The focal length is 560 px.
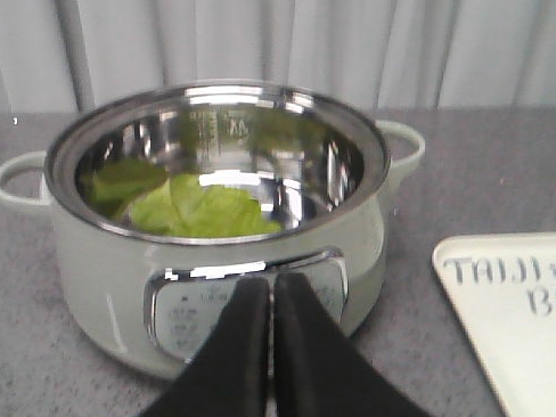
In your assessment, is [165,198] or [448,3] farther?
[448,3]

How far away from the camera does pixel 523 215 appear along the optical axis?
0.564 metres

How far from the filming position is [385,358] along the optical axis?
415 millimetres

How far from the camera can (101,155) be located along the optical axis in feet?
1.419

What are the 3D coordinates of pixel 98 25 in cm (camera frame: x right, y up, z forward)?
(-22.6, 23.1, 69.7)

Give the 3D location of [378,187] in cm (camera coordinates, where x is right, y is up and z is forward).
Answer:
(6.3, 1.3, 35.7)

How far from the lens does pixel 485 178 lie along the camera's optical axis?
627mm

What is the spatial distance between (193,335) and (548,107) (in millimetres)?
664

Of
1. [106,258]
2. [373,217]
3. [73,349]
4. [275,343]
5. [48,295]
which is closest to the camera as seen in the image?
[275,343]

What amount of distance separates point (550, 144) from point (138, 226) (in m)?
0.518

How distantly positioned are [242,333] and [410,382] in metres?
0.336

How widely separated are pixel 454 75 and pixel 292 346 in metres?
0.747

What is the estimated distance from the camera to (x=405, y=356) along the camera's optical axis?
1.367ft

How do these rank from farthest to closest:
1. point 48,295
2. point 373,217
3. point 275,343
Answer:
point 48,295
point 373,217
point 275,343

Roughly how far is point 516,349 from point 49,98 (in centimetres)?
63.8

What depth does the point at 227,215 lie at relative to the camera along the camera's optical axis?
430 millimetres

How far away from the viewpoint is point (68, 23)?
71.5 centimetres

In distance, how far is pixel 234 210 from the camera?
1.423 ft

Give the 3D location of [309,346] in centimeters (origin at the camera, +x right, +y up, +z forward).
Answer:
(0.5, -2.1, 8.8)

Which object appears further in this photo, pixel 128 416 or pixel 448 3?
pixel 448 3

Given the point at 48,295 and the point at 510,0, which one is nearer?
the point at 48,295

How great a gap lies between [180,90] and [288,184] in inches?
4.90

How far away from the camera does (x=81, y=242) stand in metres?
0.333
